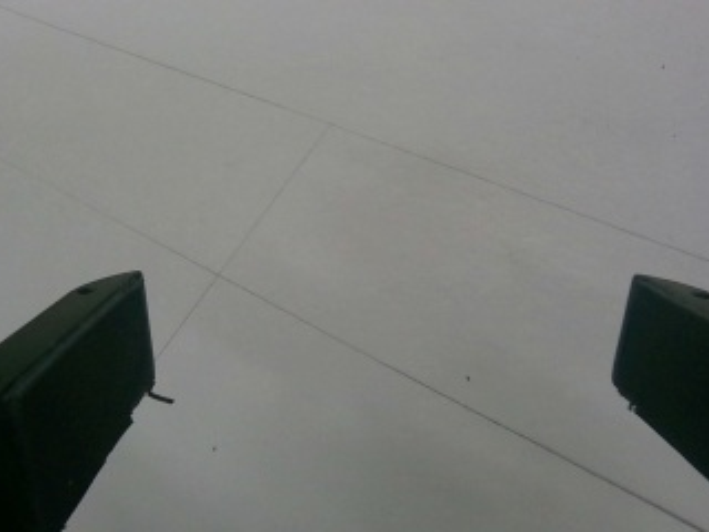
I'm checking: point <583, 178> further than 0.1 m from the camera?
yep
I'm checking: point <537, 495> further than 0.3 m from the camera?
nope
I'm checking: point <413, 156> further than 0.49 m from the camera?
nope
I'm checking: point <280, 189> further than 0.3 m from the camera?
nope
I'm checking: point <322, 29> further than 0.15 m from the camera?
yep
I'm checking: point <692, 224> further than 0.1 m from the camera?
yep
